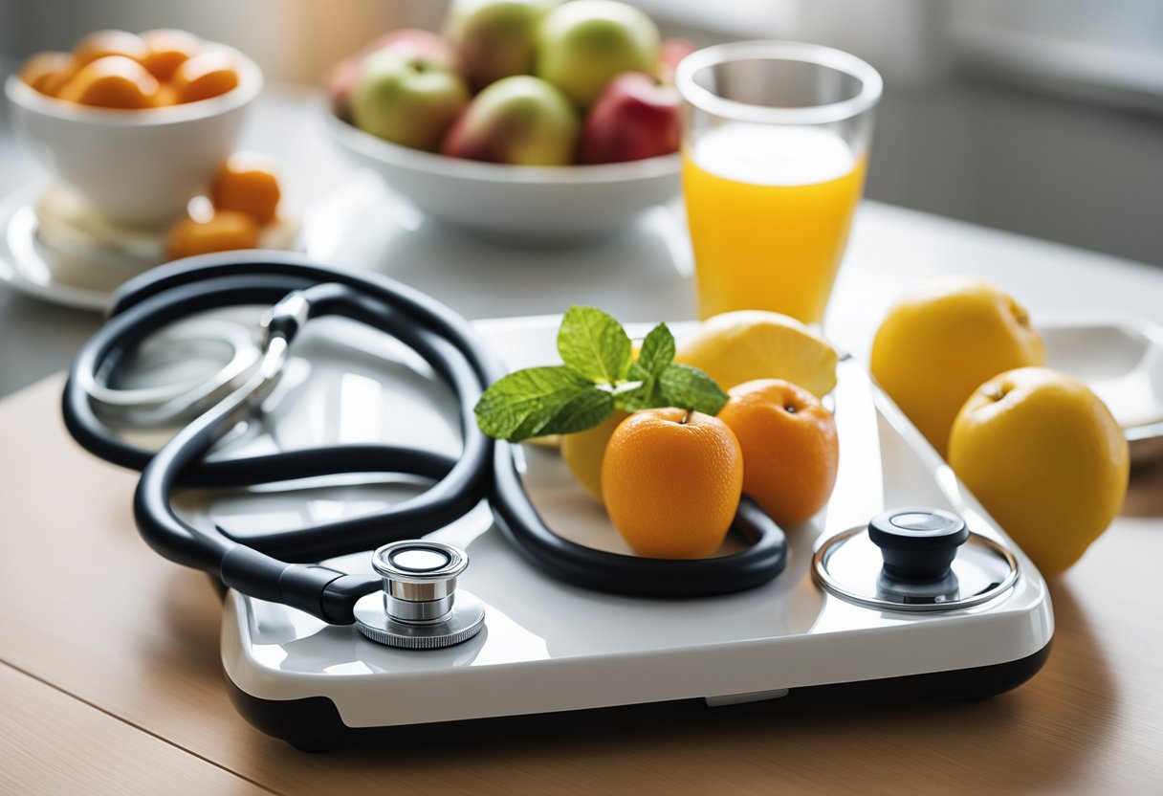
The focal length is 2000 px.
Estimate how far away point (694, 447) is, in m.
0.66
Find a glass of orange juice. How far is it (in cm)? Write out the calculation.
Pixel: (774, 170)
Edges: (762, 307), (782, 42)
Apparent size = sqrt((782 - 762)**2 + (307 - 42)**2) = 266 px
True size ~ 12.0 cm
Depth = focal length * true size / apparent size = 2000 * 12.0 / 266 = 90.2 cm
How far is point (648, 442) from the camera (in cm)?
66.5
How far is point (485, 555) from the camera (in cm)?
68.4
